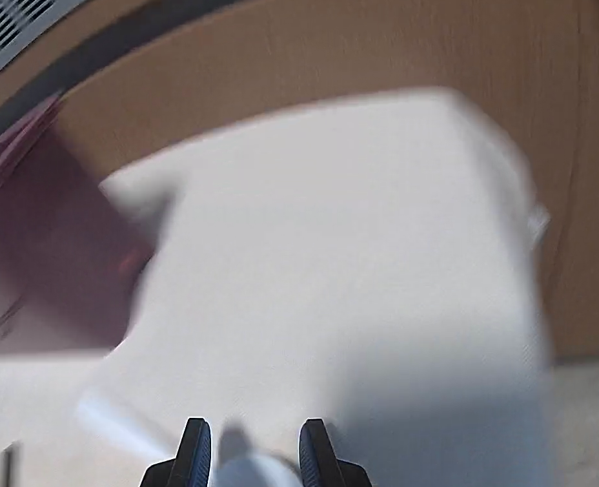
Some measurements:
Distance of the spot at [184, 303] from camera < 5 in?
no
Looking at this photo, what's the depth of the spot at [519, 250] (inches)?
The camera sees the spot at [519, 250] at a depth of 6 in.
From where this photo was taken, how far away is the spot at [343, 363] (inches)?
The z-distance from the camera to the spot at [343, 363] is 6 in.
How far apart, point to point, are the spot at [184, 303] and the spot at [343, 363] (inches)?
Straight-line distance, the spot at [184, 303] to the spot at [343, 363]: 4 in.
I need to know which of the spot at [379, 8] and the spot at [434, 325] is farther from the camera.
Of the pair the spot at [379, 8] and the spot at [434, 325], the one farther out is the spot at [379, 8].
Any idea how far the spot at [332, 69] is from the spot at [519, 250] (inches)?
The estimated distance from the spot at [519, 250] to the spot at [332, 69] is 7 in.
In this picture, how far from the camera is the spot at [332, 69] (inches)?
In camera coordinates, the spot at [332, 69] has a depth of 10 in.
